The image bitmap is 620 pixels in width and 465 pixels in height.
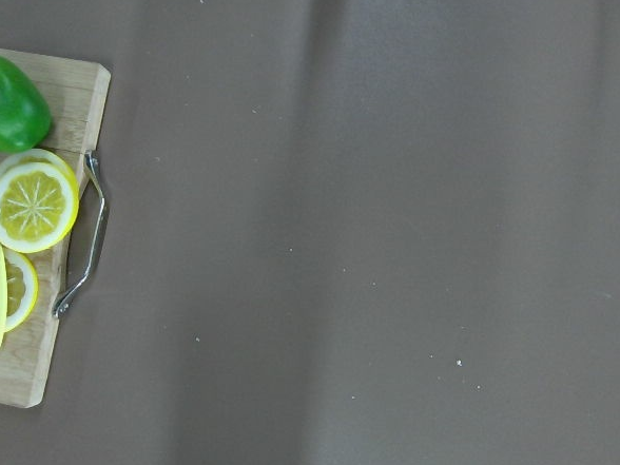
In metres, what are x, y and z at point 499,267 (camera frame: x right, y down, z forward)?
(0.125, 0.023, 0.318)

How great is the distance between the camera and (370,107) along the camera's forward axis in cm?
33.3

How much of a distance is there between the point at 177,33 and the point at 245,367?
9.32 inches

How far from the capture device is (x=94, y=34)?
1.153ft

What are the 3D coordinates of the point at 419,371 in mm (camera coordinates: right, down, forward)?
(71, 91, 315)

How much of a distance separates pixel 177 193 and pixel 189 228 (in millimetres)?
26

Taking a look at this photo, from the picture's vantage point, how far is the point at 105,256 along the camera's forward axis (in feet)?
1.103

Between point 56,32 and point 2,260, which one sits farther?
point 56,32

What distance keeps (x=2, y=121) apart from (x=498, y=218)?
1.029 feet

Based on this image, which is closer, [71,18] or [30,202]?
[30,202]

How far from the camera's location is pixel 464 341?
31.6cm

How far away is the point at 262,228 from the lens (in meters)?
0.331

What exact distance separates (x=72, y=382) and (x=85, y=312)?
0.047 metres

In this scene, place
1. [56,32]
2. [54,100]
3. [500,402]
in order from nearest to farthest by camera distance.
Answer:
[500,402]
[54,100]
[56,32]

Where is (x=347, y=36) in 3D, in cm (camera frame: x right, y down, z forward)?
(2.6, -13.6, 33.9)

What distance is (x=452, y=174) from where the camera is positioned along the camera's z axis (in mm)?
326

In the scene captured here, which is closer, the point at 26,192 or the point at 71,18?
the point at 26,192

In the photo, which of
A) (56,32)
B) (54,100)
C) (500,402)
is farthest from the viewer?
(56,32)

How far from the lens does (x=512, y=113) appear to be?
327mm

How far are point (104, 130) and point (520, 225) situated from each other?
29.1cm

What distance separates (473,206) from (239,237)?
15.8 centimetres

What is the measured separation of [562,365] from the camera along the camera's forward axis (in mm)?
310

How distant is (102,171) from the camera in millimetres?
342
